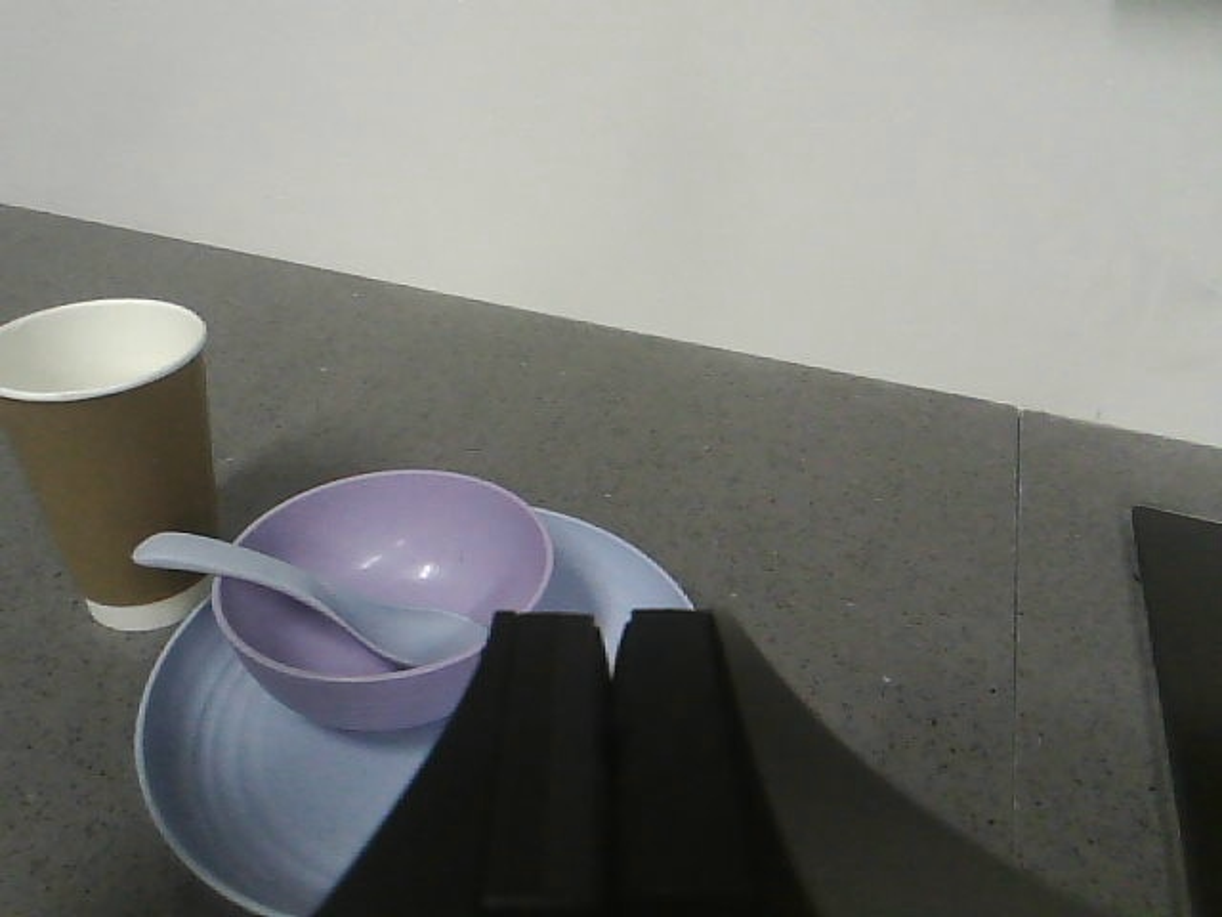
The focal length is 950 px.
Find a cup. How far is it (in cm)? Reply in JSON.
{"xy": [109, 459], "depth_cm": 37.9}
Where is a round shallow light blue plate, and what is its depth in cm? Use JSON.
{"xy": [249, 784], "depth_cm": 34.9}
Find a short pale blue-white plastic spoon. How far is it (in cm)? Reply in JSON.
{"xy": [287, 589], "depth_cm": 37.6}
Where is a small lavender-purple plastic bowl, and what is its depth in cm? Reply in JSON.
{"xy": [382, 593], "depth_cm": 43.5}
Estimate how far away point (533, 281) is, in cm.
74.5
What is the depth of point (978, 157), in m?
0.59
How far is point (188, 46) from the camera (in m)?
0.76
